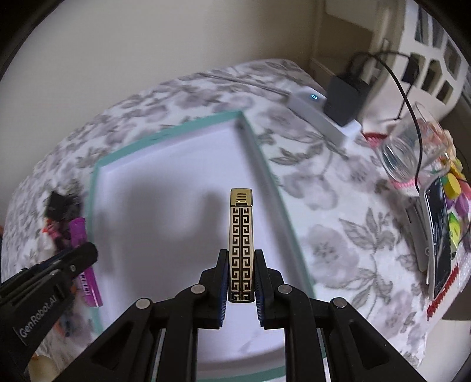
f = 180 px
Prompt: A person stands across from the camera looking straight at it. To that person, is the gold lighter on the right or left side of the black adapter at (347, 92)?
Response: right

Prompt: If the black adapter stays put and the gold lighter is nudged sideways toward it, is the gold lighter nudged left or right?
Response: right

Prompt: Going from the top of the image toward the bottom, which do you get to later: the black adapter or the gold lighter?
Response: the gold lighter

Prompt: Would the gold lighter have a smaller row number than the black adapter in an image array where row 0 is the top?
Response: no

